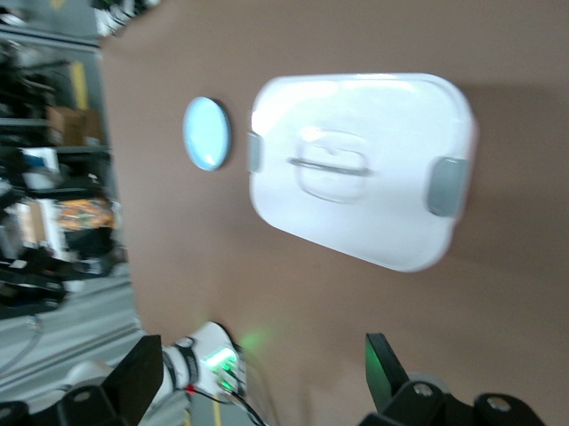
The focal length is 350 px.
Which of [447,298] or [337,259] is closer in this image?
[447,298]

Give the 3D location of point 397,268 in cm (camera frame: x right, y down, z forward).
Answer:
(14.2, 6.9, 44.0)

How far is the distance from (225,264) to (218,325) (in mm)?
213

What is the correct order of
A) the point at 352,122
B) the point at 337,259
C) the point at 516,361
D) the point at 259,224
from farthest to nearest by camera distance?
the point at 259,224 > the point at 337,259 > the point at 516,361 > the point at 352,122

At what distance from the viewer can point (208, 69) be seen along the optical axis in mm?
874

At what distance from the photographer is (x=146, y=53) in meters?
1.079

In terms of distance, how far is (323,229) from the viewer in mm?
509

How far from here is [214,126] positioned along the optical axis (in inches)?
34.38

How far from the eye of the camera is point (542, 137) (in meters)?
0.434

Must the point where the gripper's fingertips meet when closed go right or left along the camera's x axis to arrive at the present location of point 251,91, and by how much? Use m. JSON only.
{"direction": "left", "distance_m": 0.070}

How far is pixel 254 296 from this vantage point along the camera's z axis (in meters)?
0.900

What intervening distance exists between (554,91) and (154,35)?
102.6 centimetres

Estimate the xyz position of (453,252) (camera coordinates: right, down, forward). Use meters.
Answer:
(0.260, 0.059, 0.533)

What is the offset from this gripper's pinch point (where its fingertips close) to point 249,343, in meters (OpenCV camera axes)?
(-0.094, 0.303, 0.795)

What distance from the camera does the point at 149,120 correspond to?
1.135m

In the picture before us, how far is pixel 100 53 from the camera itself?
1324 millimetres

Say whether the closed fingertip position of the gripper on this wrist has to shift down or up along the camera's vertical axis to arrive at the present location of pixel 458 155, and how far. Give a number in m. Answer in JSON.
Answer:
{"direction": "up", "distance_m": 0.123}

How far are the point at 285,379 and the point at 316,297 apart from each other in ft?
0.910

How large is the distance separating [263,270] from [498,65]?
62.7cm

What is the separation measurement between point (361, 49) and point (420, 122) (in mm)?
263

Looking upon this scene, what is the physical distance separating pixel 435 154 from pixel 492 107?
165 millimetres

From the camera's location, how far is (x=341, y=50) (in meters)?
0.605

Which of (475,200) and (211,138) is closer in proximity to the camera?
(475,200)

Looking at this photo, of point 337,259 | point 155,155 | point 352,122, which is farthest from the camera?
point 155,155

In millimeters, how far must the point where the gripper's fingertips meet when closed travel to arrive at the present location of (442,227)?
298

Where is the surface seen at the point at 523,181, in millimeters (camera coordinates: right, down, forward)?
(316, -44, 455)

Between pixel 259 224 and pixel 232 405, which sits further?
pixel 232 405
